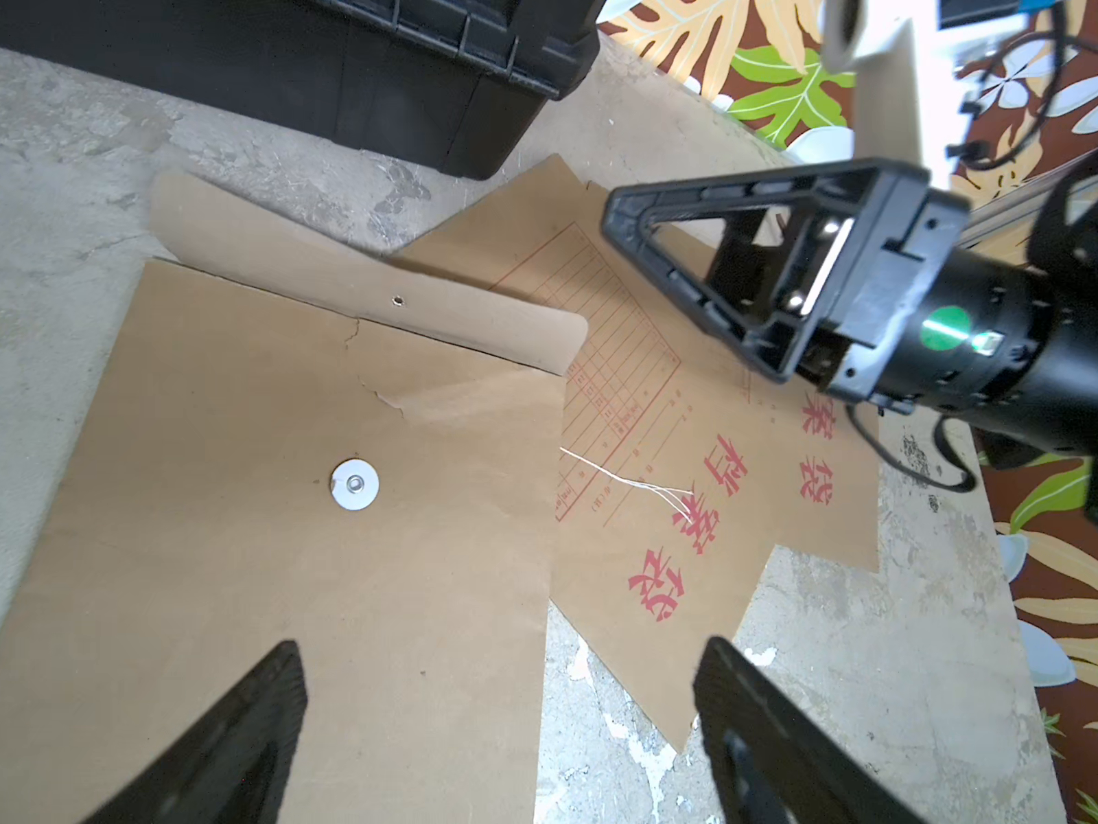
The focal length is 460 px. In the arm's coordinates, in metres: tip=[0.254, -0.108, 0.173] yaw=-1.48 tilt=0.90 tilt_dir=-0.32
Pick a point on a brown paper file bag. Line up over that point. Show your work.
Brown paper file bag: at (199, 556)
Spot straight below the gripper: (364, 611)
Offset right in the picture ≈ -0.075 m
Offset up in the picture ≈ 0.024 m
Picture right, in the arm's axes = (cos(yaw), sin(yaw)) = (cos(-1.48), sin(-1.48)) = (0.091, -0.996)
Picture up, in the arm's axes = (-sin(yaw), cos(yaw)) = (0.996, 0.091)
Move = offset right × picture right + offset up × picture up = -0.075 × (0.091, -0.996) + 0.024 × (0.996, 0.091) = (0.017, 0.077) m
Goal = tip + move = (0.254, -0.108) + (0.017, 0.077) = (0.271, -0.031) m
Distance to move = √(0.017² + 0.077²) = 0.079 m
Already lined up (within 0.02 m)? 0.079 ≥ 0.02, so no
